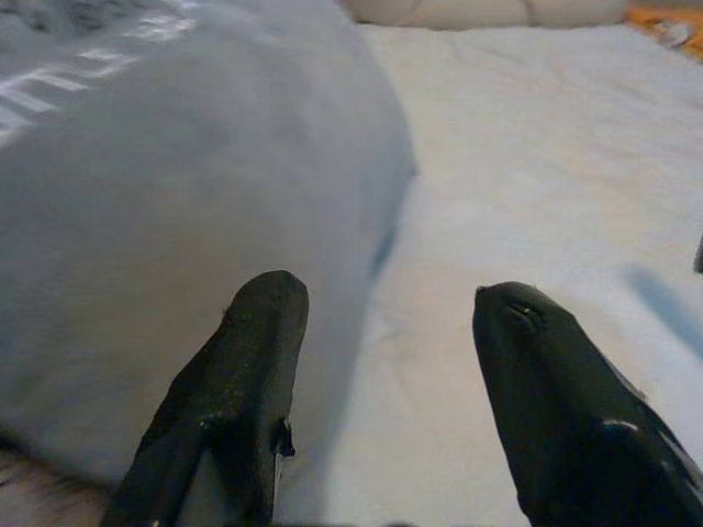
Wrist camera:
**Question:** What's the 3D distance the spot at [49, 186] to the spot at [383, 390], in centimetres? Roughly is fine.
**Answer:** 23 centimetres

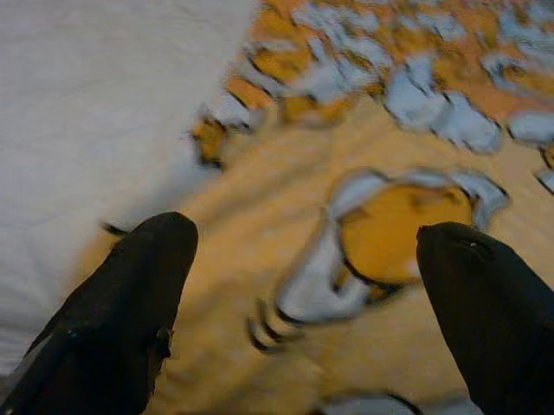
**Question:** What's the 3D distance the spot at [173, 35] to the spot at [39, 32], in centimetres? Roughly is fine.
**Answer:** 22 centimetres

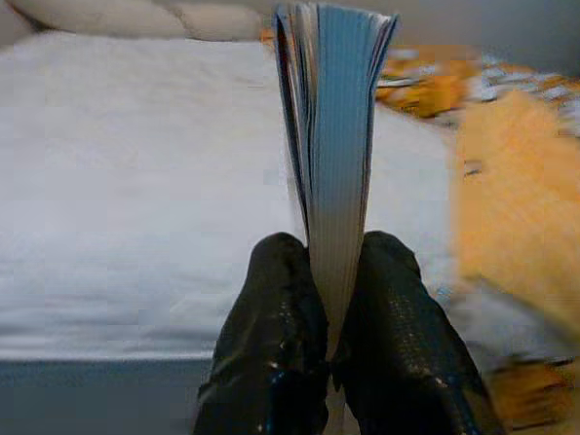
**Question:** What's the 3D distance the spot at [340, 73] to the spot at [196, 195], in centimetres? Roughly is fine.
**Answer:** 48 centimetres

